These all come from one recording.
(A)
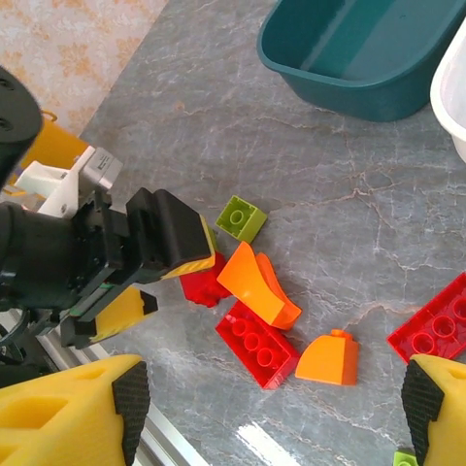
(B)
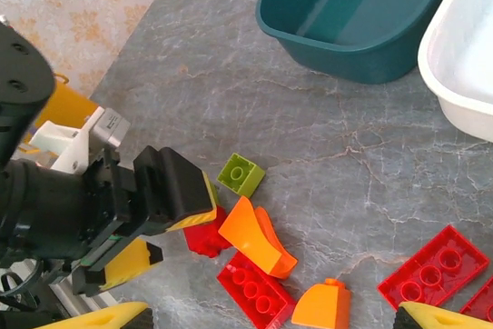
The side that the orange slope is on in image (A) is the right.
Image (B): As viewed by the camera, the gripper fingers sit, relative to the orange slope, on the left.
